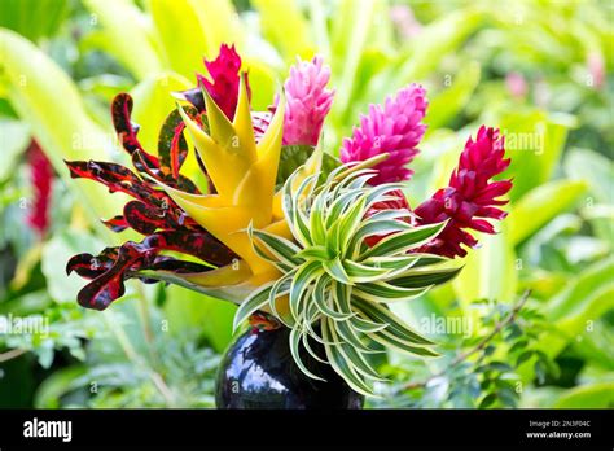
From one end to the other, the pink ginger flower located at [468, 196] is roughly 0.15 m.
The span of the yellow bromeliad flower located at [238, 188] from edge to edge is 0.17 m.
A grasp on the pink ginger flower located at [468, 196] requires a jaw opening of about 0.07 m.
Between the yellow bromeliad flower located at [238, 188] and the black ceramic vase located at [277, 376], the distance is 0.22 m.
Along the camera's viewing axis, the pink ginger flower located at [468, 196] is 1.42 m out.
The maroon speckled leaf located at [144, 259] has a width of 0.04 m.
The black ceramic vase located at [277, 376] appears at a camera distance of 1.46 m.
